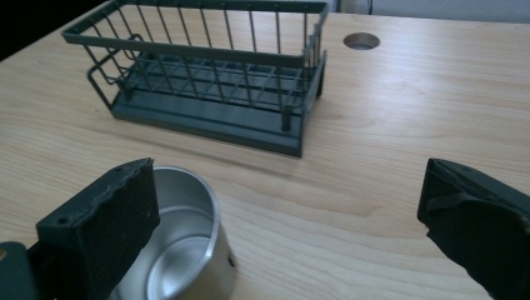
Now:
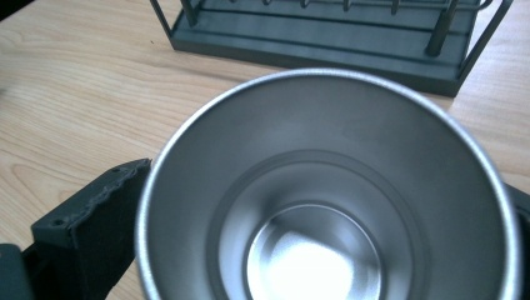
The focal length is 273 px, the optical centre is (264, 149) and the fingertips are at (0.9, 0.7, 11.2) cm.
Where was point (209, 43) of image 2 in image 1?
[140, 115]
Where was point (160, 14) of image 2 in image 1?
[99, 92]
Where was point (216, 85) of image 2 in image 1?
[144, 149]
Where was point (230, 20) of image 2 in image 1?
[157, 99]
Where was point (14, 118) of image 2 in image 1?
out of view
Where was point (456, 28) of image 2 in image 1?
[299, 112]
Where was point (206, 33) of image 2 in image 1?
[139, 107]
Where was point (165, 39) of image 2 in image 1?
[107, 109]
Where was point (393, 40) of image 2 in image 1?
[264, 119]
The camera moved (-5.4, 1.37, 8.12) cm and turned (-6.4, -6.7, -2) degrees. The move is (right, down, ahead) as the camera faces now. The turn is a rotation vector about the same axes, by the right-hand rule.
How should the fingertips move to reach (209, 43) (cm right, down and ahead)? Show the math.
Same point in image 1: (140, 115)
Lens distortion: small
Corrected for the turn = (140, 115) rotated by (6.4, 6.7, 2) degrees = (176, 82)
Parallax in y = 82 − 43 = 39 px
Pixels from centre = 82 − 149 = -67 px
Depth = (focal length × move down − pixels from centre × move ahead) ÷ parallax = (273 × 1.37 − (-67) × 8.12) ÷ 39 = (374.01 − (-544.04)) ÷ 39 = 918.05 ÷ 39 = 23.5 cm
Right of the camera = (x − centre x) × depth ÷ focal length = (209 − 264) × 23.5 ÷ 273 = -4.7 cm
Down from the camera = (y − centre y) × depth ÷ focal length = (43 − 149) × 23.5 ÷ 273 = -9.1 cm
Offset = (right, down, depth) − fingertips = (-4.7, -9.1, 23.5) − (0.9, 0.7, 11.2) = (-5.6, -9.8, 12.3) cm
Between the fingers? no
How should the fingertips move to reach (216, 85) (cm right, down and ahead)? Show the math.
Same point in image 1: (144, 149)
Lens distortion: small
Corrected for the turn = (144, 149) rotated by (6.4, 6.7, 2) degrees = (180, 115)
Parallax in x = 180 − 216 = -36 px
Pixels from centre = 180 − 264 = -84 px
Depth = (focal length × move right − pixels from centre × move ahead) ÷ parallax = (273 × (-5.4) − (-84) × 8.12) ÷ (-36) = (-1474.2 − (-682.08)) ÷ (-36) = -792.12 ÷ (-36) = 22.0 cm
Right of the camera = (x − centre x) × depth ÷ focal length = (216 − 264) × 22.0 ÷ 273 = -3.9 cm
Down from the camera = (y − centre y) × depth ÷ focal length = (85 − 149) × 22.0 ÷ 273 = -5.2 cm
Offset = (right, down, depth) − fingertips = (-3.9, -5.2, 22.0) − (0.9, 0.7, 11.2) = (-4.8, -5.9, 10.8) cm
Between the fingers? no
